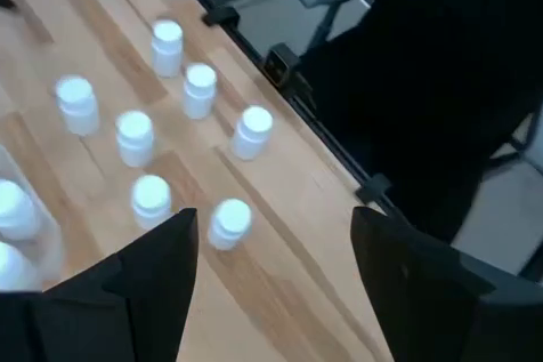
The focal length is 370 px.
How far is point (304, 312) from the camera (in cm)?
41.6
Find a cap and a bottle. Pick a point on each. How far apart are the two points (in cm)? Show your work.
Cap: pixel (135, 129), depth ≈ 39.8 cm
Bottle: pixel (74, 91), depth ≈ 40.3 cm
Gap in the image plane ≈ 8.0 cm
Depth gap = 40.3 − 39.8 = 0.5 cm
Straight-line distance = √(gap in the image plane² + depth gap²) = √(8.0² + 0.5²) = 8.0 cm
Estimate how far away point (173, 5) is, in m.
0.59
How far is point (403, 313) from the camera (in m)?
0.08
